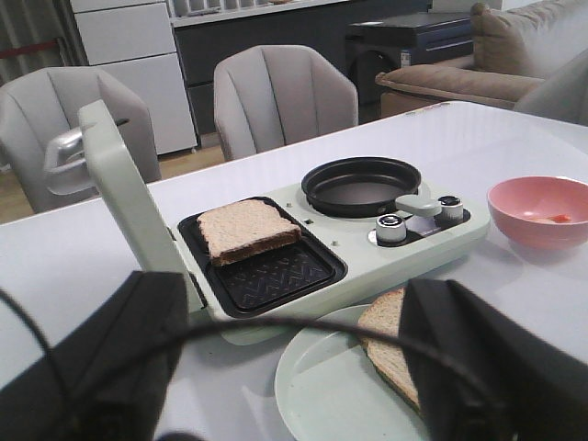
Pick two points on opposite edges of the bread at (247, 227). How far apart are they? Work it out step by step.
Actual size ≈ 9.5 cm
Edges: (206, 241), (281, 216)
Size in the image = √((281 − 206)² + (241 − 216)²) = 79 px
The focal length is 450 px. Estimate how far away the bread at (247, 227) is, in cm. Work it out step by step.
Distance from the camera = focal length × actual size ÷ size in the image = 450 × 9.5 ÷ 79 = 54.1 cm
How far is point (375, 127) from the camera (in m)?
1.079
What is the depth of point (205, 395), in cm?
42.0
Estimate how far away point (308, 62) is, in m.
1.489
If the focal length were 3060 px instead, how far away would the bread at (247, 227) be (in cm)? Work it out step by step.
Distance from the camera = focal length × actual size ÷ size in the image = 3060 × 9.5 ÷ 79 = 368.0 cm
